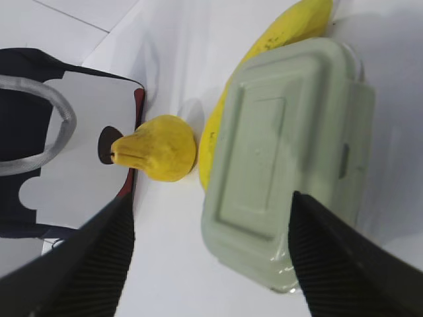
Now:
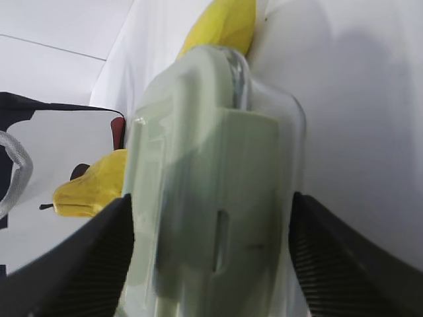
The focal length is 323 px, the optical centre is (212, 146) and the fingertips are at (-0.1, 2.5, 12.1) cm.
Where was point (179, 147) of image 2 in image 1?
[310, 104]
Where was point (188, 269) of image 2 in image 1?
[318, 180]
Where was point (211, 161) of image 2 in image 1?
[340, 113]
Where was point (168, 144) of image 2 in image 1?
[291, 102]
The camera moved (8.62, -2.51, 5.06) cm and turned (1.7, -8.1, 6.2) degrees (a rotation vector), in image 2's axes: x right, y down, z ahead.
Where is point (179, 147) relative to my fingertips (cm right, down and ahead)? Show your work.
In image 1: (310, 104)
Lens distortion: small
With the camera's turn undone = (310, 104) rotated by (-1.7, 8.1, -6.2) degrees = (357, 98)
Parallax in x = 357 − 179 = 178 px
Pixels from centre = 357 − 212 = 145 px
Depth = (focal length × move right − pixels from centre × move ahead) ÷ parallax = (323 × 8.62 − 145 × 5.06) ÷ 178 = (2784.26 − 733.7) ÷ 178 = 2050.56 ÷ 178 = 11.5 cm
Right of the camera = (x − centre x) × depth ÷ focal length = (179 − 212) × 11.5 ÷ 323 = -1.2 cm
Down from the camera = (y − centre y) × depth ÷ focal length = (147 − 146) × 11.5 ÷ 323 = 0.0 cm
Offset = (right, down, depth) − fingertips = (-1.2, 0.0, 11.5) − (-0.1, 2.5, 12.1) = (-1.1, -2.5, -0.6) cm
Between the fingers? no
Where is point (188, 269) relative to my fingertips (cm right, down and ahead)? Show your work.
In image 1: (318, 180)
Lens distortion: small
With the camera's turn undone = (318, 180) rotated by (-1.7, 8.1, -6.2) degrees = (376, 177)
Parallax in x = 376 − 188 = 188 px
Pixels from centre = 376 − 212 = 164 px
Depth = (focal length × move right − pixels from centre × move ahead) ÷ parallax = (323 × 8.62 − 164 × 5.06) ÷ 188 = (2784.26 − 829.84) ÷ 188 = 1954.42 ÷ 188 = 10.4 cm
Right of the camera = (x − centre x) × depth ÷ focal length = (188 − 212) × 10.4 ÷ 323 = -0.8 cm
Down from the camera = (y − centre y) × depth ÷ focal length = (269 − 146) × 10.4 ÷ 323 = 4.0 cm
Offset = (right, down, depth) − fingertips = (-0.8, 4.0, 10.4) − (-0.1, 2.5, 12.1) = (-0.7, 1.5, -1.7) cm
Between the fingers? yes
